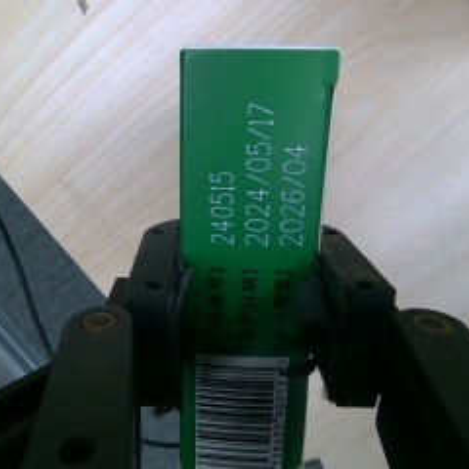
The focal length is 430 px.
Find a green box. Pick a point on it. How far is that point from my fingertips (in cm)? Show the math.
Where the fingertips would meet: at (238, 262), depth ~ 11.4 cm
Green box: at (256, 92), depth ~ 8.1 cm
Forward = object depth - fingertip depth = 8.1 - 11.4 = -3.3 cm
Right of the fingertips ~ 0.1 cm
Down from the fingertips ~ -3.5 cm
Distance = sqrt(forward**2 + right**2 + down**2) = sqrt((-3.3)**2 + 0.1**2 + (-3.5)**2) = 4.8 cm
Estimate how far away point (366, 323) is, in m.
0.076
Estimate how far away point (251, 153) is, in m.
0.084
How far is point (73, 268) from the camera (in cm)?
98.1
